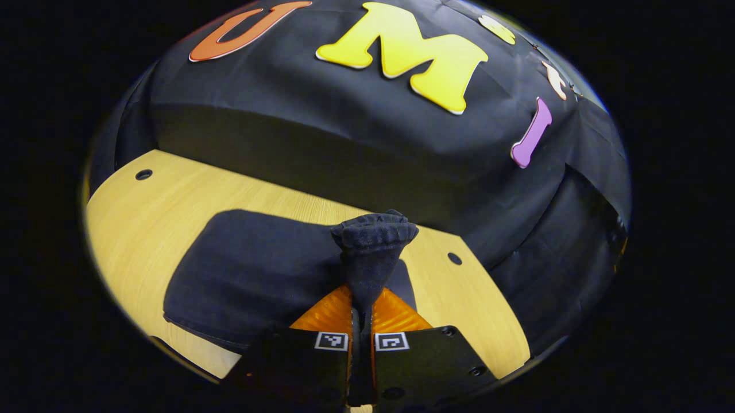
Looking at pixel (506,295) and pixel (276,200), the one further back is pixel (506,295).
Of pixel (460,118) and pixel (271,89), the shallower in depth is pixel (271,89).
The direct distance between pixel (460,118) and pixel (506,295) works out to 0.861 m.
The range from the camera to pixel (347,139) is 0.330 m.
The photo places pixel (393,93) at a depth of 0.277 m.
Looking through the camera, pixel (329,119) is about 0.297 m away.
